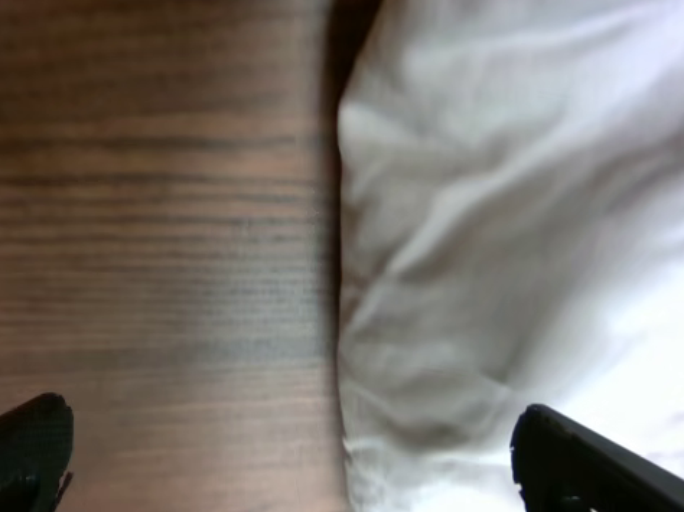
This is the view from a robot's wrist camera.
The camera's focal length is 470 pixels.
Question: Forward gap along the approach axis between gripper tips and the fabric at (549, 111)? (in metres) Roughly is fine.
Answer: 0.06 metres

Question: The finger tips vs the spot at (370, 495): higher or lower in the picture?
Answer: higher

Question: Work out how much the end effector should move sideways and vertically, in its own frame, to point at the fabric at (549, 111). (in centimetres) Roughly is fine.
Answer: right by 7 centimetres, up by 5 centimetres

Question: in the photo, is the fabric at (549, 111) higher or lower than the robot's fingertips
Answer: higher

